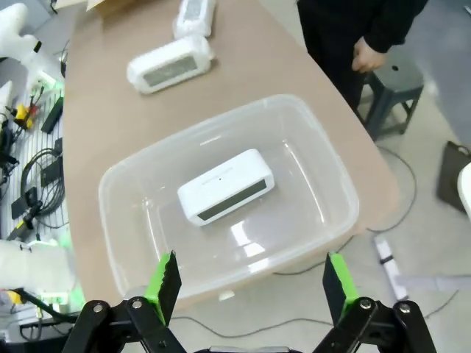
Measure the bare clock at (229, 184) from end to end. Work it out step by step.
True span ≈ 13.1 cm
Endpoints: (183, 210), (267, 165)
Span in pixels = sqrt((267 - 183)^2 + (210 - 165)^2) = 95 px
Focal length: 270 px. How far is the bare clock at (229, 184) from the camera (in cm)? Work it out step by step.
Distance from the camera = focal length * true span / span in pixels = 270 * 13.1 / 95 = 37.2 cm
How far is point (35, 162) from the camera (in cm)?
74.4
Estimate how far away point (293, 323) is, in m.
1.128
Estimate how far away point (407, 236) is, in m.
1.149
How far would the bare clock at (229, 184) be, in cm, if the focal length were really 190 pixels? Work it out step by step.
Distance from the camera = focal length * true span / span in pixels = 190 * 13.1 / 95 = 26.2 cm
